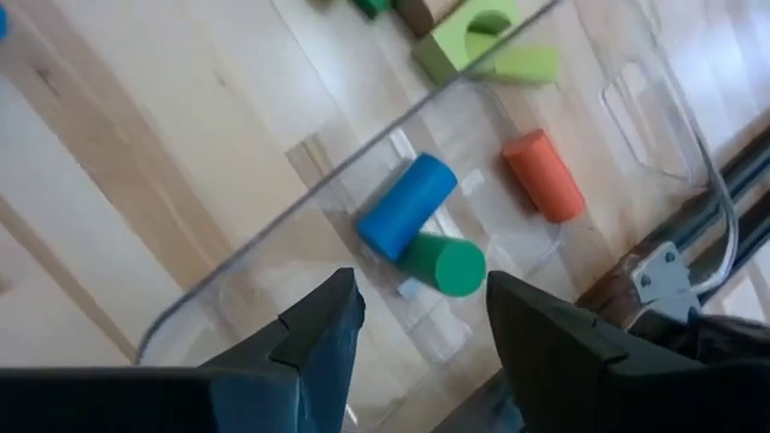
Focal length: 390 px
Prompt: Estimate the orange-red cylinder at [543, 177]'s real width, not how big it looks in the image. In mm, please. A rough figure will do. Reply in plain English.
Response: 31 millimetres or so.

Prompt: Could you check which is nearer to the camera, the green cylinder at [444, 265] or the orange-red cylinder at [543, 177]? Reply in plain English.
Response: The green cylinder.

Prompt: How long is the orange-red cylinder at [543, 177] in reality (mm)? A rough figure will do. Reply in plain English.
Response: Probably 66 millimetres.

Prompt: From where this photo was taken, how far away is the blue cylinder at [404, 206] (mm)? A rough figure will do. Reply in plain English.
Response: It's 225 millimetres away.

